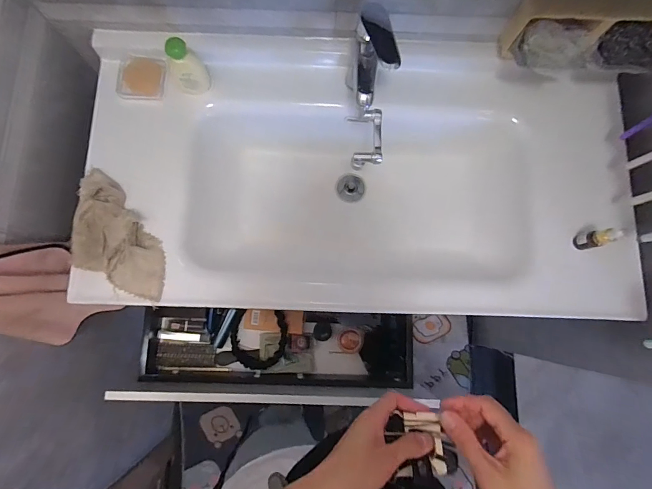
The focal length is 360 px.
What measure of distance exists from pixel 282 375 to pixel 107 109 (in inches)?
26.18

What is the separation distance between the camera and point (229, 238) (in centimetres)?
75.3

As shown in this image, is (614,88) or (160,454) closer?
(614,88)

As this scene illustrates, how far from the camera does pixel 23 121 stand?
597 millimetres

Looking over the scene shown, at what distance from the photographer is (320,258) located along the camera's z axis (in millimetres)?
834

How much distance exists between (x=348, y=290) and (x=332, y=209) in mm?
189

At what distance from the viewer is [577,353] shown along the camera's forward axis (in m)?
0.866

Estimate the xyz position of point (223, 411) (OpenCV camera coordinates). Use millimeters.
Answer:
(-399, 647, 1386)

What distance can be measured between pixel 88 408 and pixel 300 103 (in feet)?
2.720

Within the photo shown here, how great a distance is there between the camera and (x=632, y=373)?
72.0 cm

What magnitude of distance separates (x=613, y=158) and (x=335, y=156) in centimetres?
54.0

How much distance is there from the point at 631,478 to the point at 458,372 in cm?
70.1

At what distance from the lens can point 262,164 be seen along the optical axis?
77.6cm

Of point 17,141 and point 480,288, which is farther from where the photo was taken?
point 480,288

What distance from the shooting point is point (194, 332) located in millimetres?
851

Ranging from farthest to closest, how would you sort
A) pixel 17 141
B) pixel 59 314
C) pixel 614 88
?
pixel 614 88, pixel 59 314, pixel 17 141

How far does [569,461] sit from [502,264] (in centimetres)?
125.8

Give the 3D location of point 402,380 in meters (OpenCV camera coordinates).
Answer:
(0.174, 0.314, 0.836)

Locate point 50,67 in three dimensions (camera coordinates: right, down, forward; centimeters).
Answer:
(-50.0, -32.3, 64.0)

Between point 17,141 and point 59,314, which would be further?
point 59,314

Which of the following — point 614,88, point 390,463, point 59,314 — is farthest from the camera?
point 614,88

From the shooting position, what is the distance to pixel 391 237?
829mm

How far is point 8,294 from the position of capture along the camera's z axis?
0.548 meters
